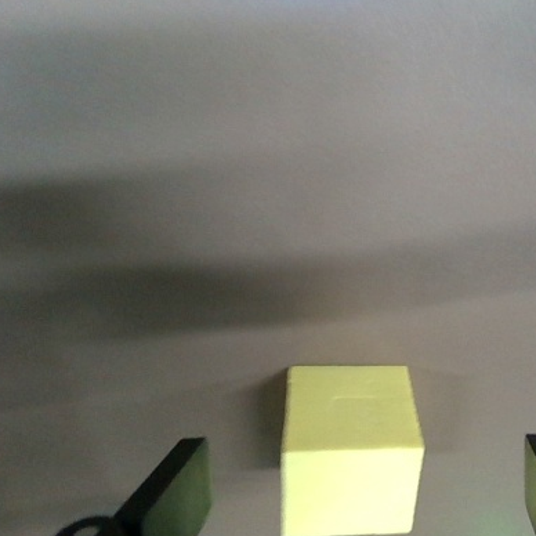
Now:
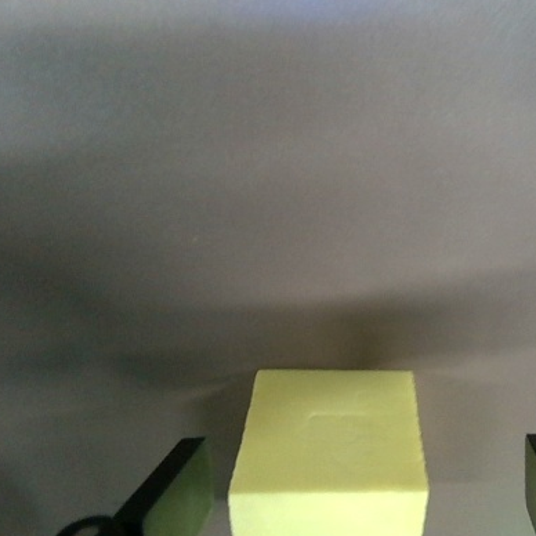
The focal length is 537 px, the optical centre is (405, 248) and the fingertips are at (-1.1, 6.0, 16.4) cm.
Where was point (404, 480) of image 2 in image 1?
[405, 440]
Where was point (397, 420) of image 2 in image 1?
[398, 401]
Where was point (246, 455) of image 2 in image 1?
[291, 425]
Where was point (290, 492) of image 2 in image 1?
[326, 450]
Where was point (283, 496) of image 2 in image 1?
[321, 453]
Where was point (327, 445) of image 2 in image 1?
[351, 416]
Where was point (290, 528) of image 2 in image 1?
[326, 476]
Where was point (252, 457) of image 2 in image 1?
[296, 427]
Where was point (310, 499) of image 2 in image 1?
[343, 452]
